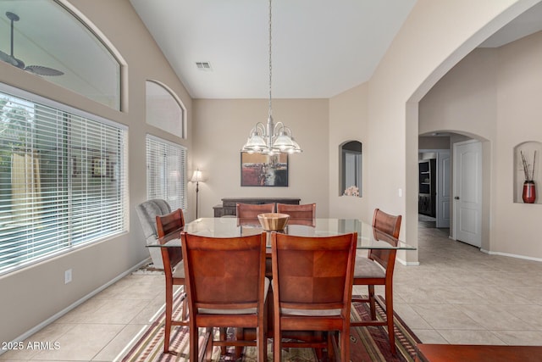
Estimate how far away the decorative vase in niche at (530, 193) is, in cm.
407.4
